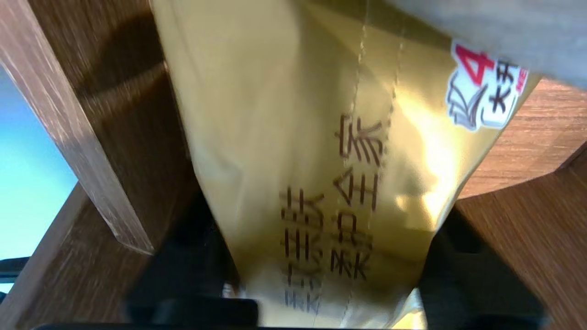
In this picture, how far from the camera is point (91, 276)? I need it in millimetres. Depth: 107 millimetres.
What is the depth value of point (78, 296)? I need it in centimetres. Around 10.2 centimetres.
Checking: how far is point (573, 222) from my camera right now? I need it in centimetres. Close to 18.1 centimetres.
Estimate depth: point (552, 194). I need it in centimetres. The camera is 19.3 centimetres from point (552, 194).
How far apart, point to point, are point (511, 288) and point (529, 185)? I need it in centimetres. Around 17.4 centimetres.
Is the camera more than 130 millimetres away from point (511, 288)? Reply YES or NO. NO
